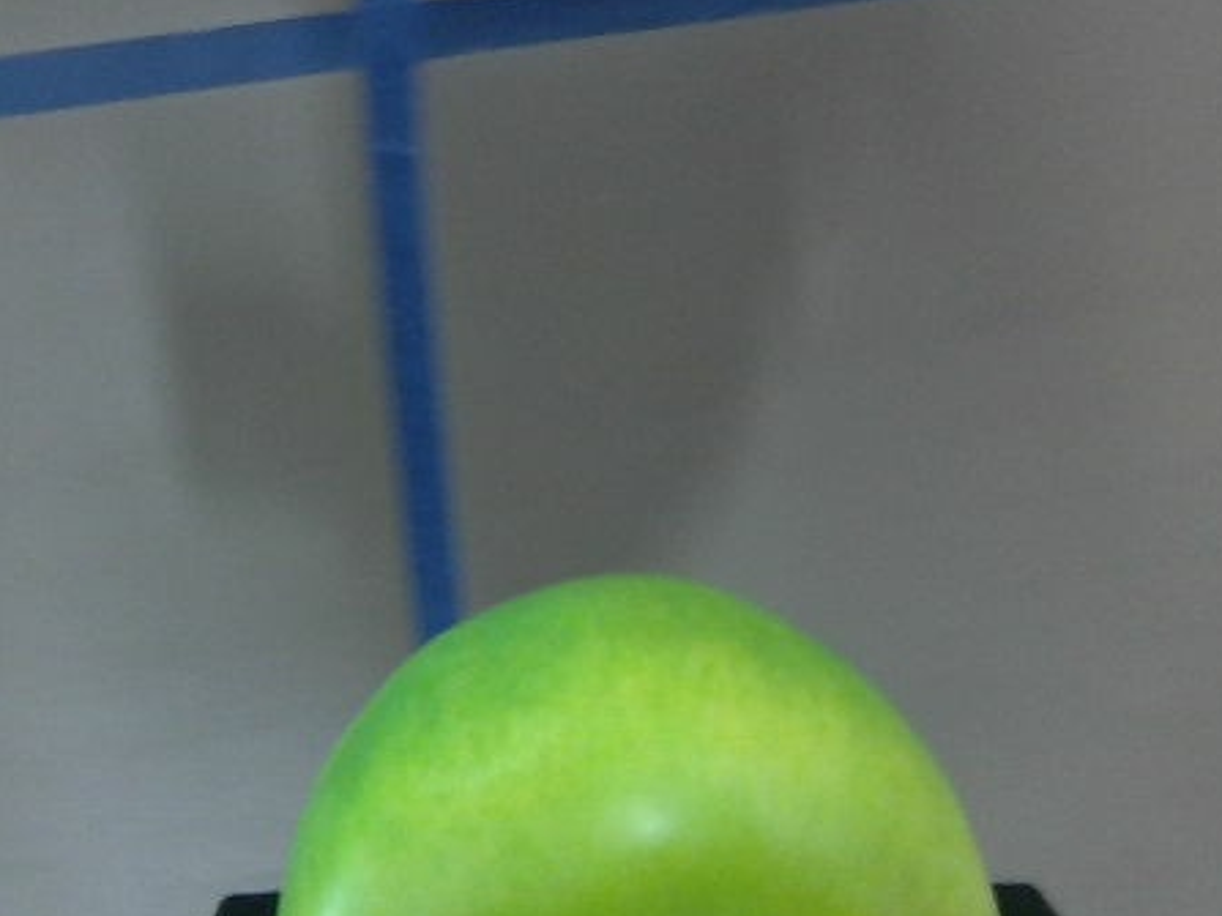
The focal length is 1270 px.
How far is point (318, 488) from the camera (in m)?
0.24
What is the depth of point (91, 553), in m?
0.24
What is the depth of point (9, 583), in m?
0.24
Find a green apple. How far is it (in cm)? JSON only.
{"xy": [635, 868], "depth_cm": 14.1}
